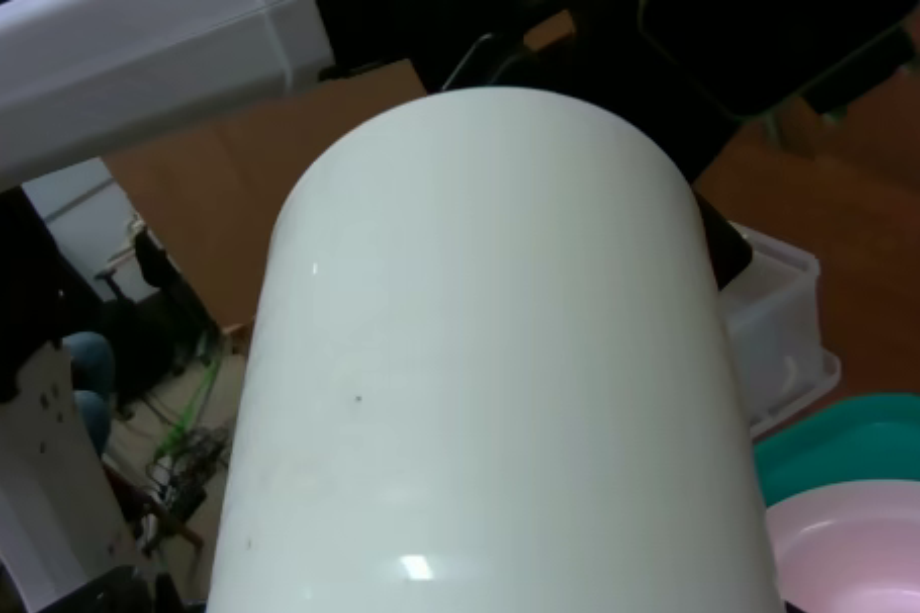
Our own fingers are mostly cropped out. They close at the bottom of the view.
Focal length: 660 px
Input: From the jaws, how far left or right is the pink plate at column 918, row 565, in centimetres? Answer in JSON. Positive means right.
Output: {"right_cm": 27.6}
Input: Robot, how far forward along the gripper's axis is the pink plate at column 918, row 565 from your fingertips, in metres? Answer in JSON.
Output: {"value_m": 0.212}
